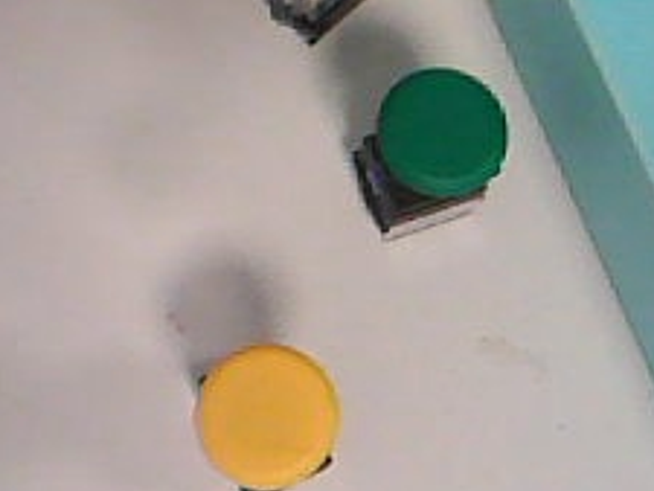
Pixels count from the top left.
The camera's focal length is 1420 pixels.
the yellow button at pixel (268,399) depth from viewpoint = 0.375 m.
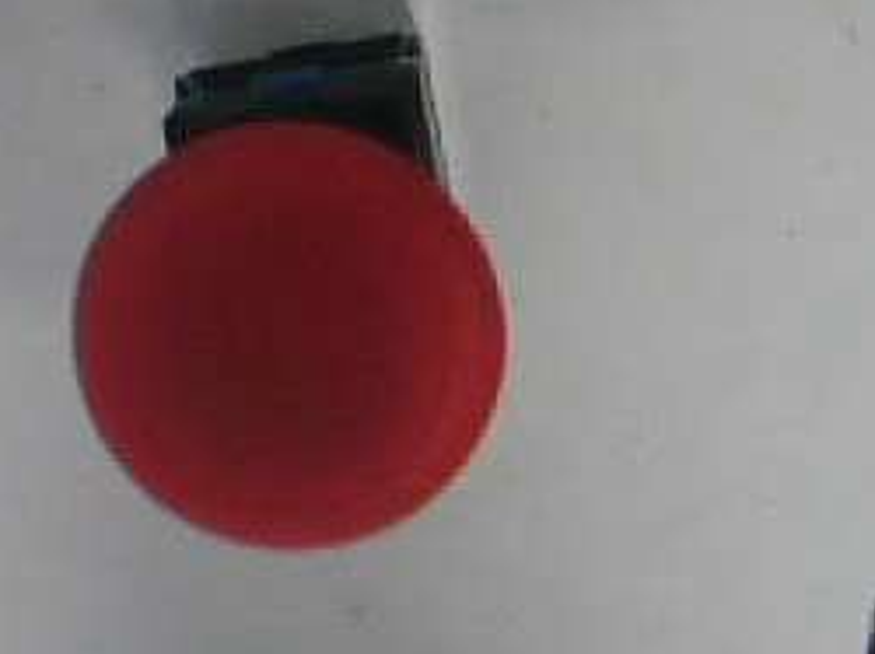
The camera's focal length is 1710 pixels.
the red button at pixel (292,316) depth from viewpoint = 0.147 m.
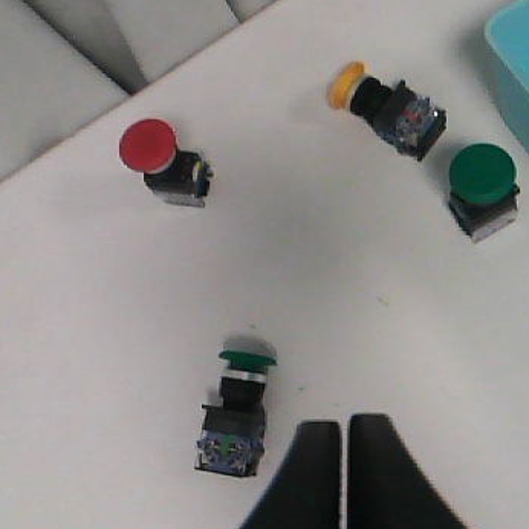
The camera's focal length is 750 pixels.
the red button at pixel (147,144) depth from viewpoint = 0.481 m.
